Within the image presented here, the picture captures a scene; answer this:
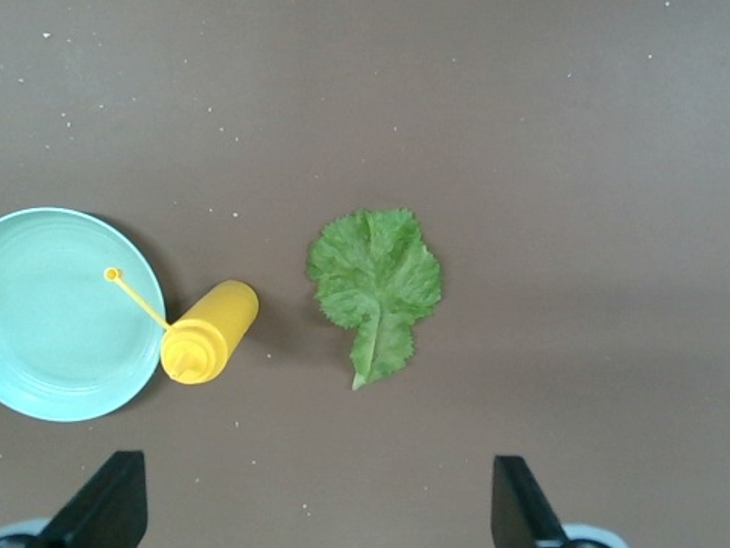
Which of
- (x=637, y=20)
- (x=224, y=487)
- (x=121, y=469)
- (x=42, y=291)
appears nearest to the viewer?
(x=121, y=469)

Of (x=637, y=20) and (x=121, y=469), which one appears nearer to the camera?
(x=121, y=469)

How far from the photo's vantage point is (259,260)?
1.798 feet

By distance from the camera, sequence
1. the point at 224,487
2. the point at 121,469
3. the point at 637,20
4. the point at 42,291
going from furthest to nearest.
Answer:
the point at 224,487, the point at 42,291, the point at 637,20, the point at 121,469

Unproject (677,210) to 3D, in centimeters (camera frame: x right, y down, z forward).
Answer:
(28.6, -5.8, 53.8)

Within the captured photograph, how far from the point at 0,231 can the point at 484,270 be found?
43.7 cm

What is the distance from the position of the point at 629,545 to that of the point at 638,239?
0.310m

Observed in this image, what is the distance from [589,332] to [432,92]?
10.54 inches

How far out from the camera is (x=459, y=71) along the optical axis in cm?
51.6

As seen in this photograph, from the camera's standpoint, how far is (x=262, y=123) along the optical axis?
1.720ft

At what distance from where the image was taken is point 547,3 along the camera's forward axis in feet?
1.658

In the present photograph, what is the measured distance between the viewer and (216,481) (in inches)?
23.18

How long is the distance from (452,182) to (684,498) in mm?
391

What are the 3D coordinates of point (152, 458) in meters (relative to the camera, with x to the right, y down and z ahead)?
(-0.209, 0.181, 0.584)

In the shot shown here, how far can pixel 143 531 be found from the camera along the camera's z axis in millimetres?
148

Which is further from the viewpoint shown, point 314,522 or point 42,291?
point 314,522

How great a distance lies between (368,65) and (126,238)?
0.887 feet

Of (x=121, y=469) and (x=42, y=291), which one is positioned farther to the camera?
(x=42, y=291)

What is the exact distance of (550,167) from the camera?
53.2 cm

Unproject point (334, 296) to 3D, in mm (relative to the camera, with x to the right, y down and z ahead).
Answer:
(-28, 20, 537)

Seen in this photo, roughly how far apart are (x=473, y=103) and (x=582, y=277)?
190 millimetres

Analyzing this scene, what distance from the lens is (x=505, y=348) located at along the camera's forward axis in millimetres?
563

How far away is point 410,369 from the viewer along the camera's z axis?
22.34 inches
